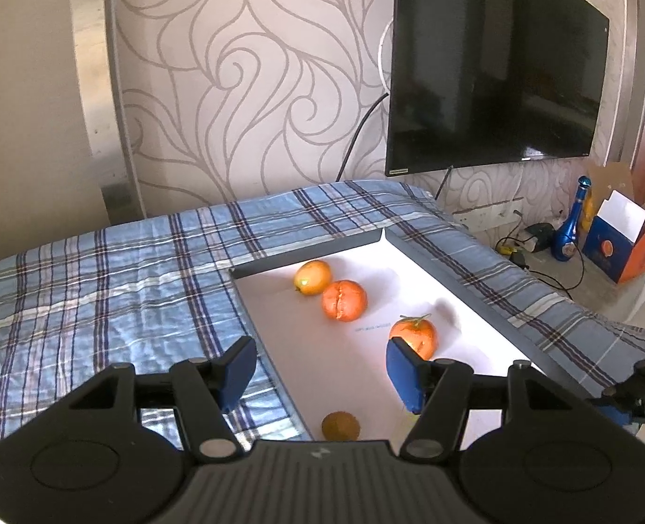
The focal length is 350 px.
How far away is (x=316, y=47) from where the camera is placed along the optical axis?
1.750 ft

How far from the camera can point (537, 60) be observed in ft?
2.093

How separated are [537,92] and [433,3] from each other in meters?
0.420

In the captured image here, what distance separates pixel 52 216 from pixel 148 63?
28.8 centimetres

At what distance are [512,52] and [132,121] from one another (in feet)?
2.562

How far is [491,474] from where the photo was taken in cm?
5.0

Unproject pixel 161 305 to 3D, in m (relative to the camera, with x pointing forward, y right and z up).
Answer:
(0.327, -0.163, -0.044)

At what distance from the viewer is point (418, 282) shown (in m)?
0.335

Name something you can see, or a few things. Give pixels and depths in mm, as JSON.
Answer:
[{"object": "small brown fruit", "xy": [340, 426], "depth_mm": 201}, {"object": "yellow-orange fruit", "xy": [312, 276], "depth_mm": 324}, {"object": "blue bottle", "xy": [574, 226], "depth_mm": 968}, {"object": "blue plaid cloth", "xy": [112, 287], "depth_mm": 348}, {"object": "dark TV", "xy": [496, 67], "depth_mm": 605}]

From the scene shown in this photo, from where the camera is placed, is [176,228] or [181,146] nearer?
[176,228]

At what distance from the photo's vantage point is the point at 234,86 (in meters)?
0.516

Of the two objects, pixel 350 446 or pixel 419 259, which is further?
pixel 419 259

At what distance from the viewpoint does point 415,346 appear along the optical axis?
0.246 metres

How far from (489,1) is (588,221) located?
0.952m

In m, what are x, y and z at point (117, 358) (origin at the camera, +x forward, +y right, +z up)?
(0.267, -0.183, -0.086)

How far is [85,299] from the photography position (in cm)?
32.9

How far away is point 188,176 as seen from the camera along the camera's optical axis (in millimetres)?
568

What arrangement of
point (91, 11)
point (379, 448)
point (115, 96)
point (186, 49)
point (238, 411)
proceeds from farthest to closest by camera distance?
point (186, 49) > point (115, 96) > point (91, 11) > point (238, 411) > point (379, 448)
